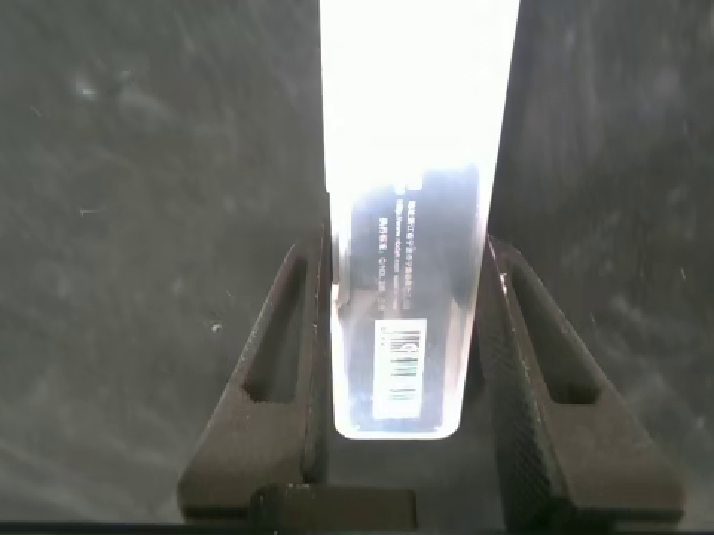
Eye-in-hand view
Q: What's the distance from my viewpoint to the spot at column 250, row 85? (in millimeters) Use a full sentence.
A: Seen from the camera, the spot at column 250, row 85 lies at a depth of 104 mm.
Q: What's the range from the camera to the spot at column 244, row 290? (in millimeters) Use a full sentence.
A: Measured from the camera, the spot at column 244, row 290 is 130 mm away.
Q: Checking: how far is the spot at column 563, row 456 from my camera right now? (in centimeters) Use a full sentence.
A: The estimated depth of the spot at column 563, row 456 from the camera is 7.1 cm.
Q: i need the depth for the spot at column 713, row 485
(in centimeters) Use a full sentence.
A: From the viewpoint of this photo, the spot at column 713, row 485 is 17.3 cm away.
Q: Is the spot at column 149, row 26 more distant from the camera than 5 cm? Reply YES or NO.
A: YES
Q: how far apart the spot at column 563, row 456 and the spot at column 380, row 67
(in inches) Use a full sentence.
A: The Euclidean distance from the spot at column 563, row 456 to the spot at column 380, row 67 measures 2.9 in.
